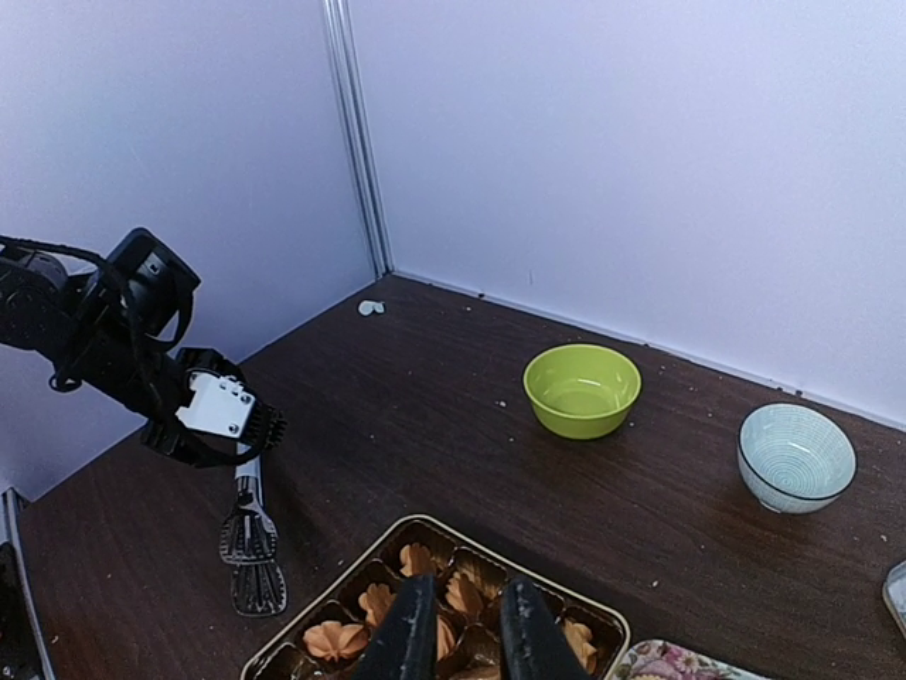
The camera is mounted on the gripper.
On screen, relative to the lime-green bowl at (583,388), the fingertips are lower.
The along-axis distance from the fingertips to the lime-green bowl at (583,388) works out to 36 cm.
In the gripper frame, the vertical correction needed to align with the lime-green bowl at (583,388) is 16 cm down.
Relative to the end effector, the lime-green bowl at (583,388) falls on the right.
